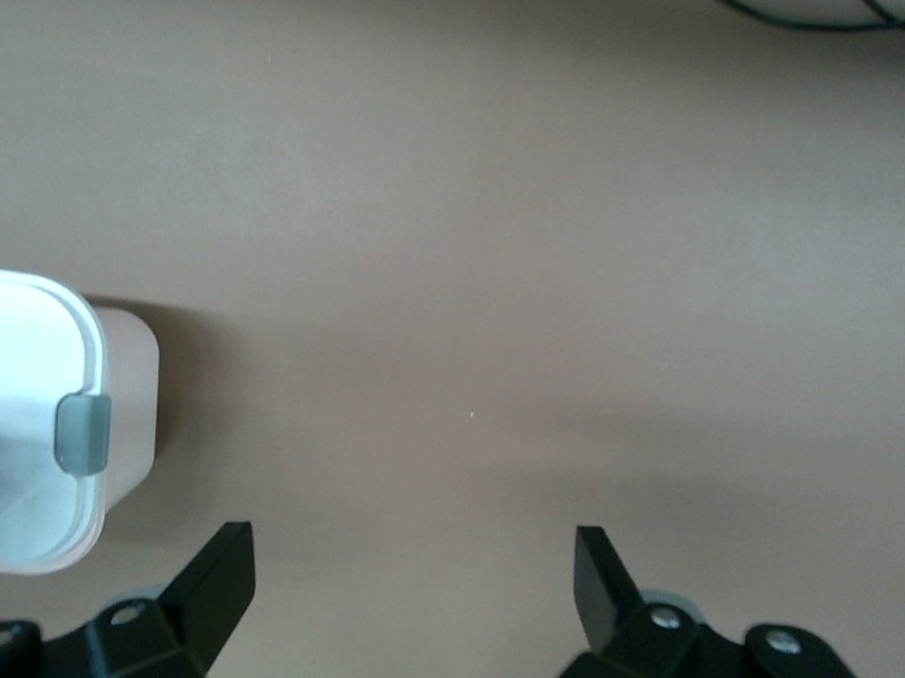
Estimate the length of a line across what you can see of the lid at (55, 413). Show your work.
Physical span ~ 23.9 cm
Edge pixels: (55, 283), (55, 569)
Span in the image = 569 - 283 = 286 px
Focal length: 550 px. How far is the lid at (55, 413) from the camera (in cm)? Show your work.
Distance from the camera = focal length * physical span / span in the image = 550 * 23.9 / 286 = 46.0 cm
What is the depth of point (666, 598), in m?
0.61
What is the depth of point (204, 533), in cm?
59.9
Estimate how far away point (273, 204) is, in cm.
55.0
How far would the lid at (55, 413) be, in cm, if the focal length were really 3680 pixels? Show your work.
Distance from the camera = focal length * physical span / span in the image = 3680 * 23.9 / 286 = 307.5 cm
